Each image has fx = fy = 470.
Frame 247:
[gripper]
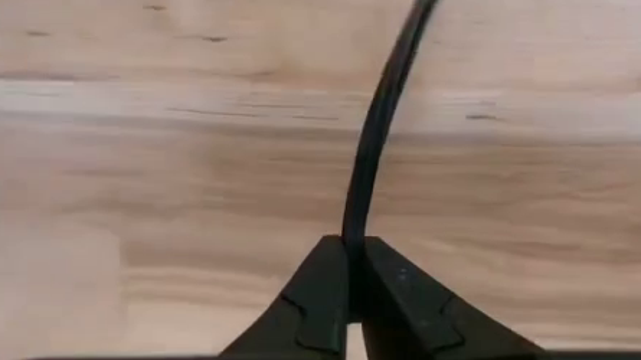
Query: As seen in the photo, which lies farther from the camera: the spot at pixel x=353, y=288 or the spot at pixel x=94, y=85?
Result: spot at pixel x=94, y=85
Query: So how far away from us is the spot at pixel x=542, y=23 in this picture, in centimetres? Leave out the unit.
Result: 13.0
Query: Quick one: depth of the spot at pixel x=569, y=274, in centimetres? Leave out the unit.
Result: 14.5
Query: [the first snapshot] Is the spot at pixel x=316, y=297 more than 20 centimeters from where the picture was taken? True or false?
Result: false
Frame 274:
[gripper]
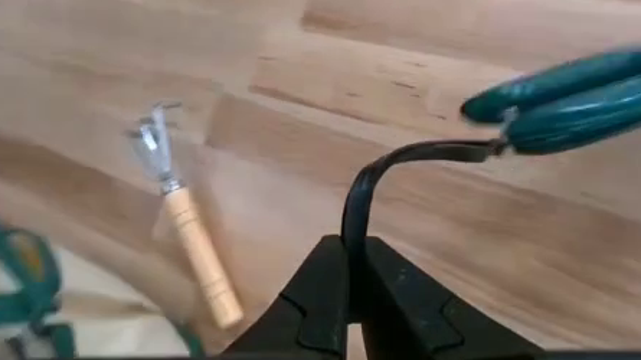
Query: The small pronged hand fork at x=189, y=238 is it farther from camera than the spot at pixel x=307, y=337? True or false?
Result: true
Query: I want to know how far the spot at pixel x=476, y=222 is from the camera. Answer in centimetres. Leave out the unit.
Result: 24.5
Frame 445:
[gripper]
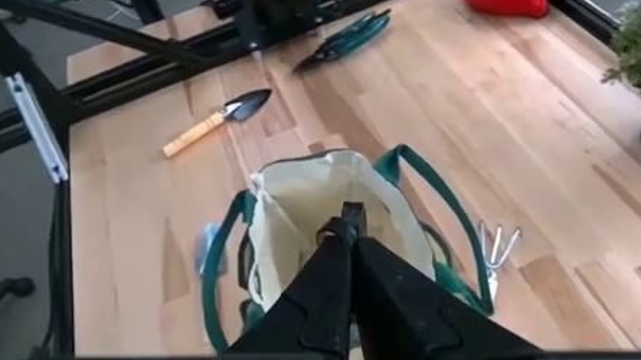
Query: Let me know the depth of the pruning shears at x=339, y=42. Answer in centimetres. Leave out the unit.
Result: 68.6
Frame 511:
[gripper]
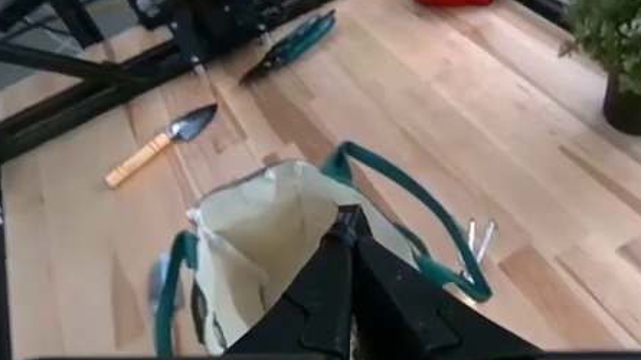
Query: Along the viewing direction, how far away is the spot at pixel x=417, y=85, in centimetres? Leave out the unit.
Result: 58.0
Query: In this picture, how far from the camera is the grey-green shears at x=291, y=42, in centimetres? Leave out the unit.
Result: 65.5
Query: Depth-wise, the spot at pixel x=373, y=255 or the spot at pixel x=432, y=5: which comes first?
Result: spot at pixel x=373, y=255
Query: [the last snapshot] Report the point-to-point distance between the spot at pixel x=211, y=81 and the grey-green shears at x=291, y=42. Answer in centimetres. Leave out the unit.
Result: 12.8
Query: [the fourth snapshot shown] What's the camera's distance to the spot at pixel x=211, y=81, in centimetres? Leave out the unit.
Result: 66.4
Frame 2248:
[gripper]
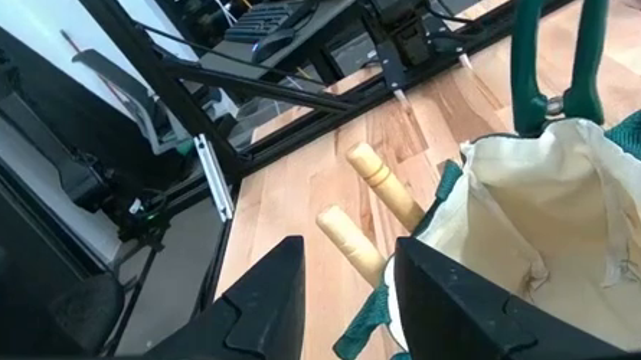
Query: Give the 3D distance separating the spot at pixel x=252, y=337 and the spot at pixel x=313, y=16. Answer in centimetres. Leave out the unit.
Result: 117.5
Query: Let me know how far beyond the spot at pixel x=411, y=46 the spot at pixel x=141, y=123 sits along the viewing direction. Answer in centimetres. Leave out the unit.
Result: 214.0
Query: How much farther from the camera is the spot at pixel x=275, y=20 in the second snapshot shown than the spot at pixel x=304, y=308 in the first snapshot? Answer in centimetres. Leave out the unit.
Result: 24.1
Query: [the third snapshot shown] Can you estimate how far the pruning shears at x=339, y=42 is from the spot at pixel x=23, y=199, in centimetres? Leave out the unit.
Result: 168.1
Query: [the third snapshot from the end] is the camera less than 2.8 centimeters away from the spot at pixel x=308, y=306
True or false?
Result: false
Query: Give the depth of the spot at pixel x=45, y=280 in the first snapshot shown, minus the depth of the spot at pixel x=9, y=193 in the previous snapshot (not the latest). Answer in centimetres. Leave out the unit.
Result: -44.9
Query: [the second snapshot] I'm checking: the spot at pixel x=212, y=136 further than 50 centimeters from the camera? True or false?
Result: false
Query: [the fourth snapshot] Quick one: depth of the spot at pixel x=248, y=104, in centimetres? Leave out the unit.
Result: 62.0
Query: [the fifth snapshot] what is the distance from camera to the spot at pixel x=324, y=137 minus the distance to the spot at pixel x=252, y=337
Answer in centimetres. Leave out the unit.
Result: 70.7
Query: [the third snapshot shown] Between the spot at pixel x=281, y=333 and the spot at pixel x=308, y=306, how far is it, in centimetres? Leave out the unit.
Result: 0.9
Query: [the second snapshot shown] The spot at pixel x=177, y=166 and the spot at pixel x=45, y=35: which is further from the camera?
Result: spot at pixel x=45, y=35
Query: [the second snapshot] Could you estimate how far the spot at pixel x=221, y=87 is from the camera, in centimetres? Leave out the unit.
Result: 32.3
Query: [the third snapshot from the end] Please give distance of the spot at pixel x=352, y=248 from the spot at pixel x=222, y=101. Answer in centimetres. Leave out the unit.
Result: 61.4
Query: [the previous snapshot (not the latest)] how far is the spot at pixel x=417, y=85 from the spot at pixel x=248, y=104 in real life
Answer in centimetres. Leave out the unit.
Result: 22.0
